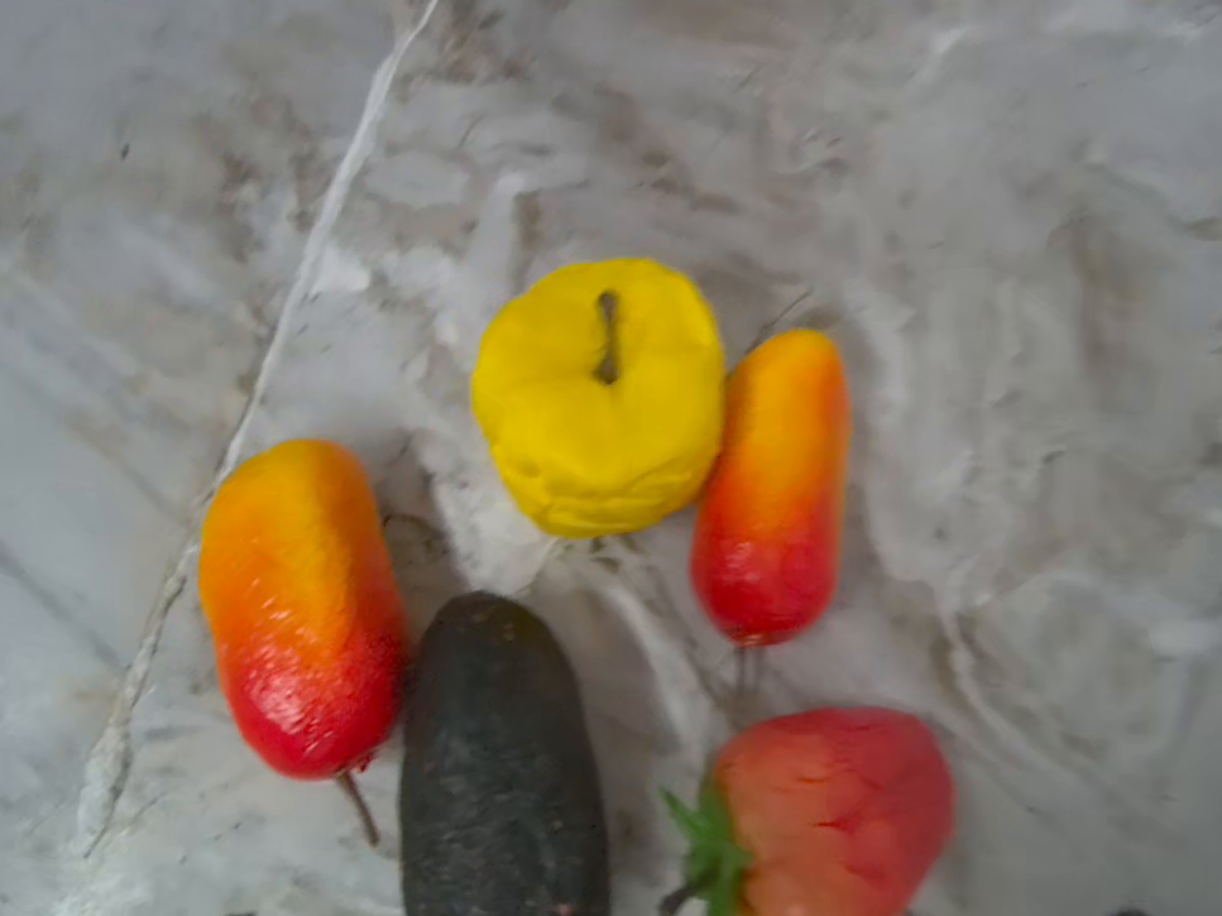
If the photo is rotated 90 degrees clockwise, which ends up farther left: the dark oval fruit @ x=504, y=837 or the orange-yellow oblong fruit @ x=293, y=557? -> the dark oval fruit
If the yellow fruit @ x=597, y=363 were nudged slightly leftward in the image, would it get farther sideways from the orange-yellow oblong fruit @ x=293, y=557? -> no
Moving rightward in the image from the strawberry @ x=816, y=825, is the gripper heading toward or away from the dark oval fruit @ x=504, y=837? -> away from
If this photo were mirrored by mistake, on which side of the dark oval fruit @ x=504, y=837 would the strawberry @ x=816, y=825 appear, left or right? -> left
